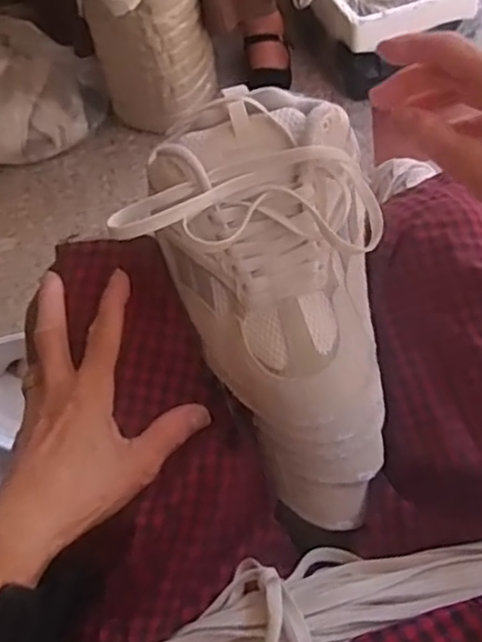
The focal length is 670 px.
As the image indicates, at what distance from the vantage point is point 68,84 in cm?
125.4

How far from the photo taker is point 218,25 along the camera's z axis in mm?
1160

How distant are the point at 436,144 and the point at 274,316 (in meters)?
0.133

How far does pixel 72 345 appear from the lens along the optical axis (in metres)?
0.434

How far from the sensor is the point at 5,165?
128.1cm

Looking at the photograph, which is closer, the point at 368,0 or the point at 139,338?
the point at 139,338

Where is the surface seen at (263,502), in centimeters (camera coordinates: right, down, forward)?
(1.4, 11.2, 42.4)

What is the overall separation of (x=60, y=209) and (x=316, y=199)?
88.6cm

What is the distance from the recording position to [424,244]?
0.443m

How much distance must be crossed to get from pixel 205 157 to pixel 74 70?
3.256 ft

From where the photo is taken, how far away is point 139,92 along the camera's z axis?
1187mm

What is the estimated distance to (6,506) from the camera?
0.354 meters

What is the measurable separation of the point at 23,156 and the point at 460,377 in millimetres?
1051

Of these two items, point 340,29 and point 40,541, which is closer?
point 40,541

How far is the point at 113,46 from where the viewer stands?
3.702ft

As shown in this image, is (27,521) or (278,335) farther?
(278,335)

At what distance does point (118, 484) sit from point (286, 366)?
11.4 cm

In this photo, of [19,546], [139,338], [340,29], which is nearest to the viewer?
[19,546]

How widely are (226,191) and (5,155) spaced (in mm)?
955

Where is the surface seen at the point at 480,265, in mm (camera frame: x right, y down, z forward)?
(156, -36, 427)

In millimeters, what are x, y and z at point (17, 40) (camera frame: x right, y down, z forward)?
(-430, -544, 1299)

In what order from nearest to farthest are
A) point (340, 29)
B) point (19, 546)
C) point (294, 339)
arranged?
point (19, 546)
point (294, 339)
point (340, 29)

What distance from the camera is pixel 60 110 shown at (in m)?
1.232
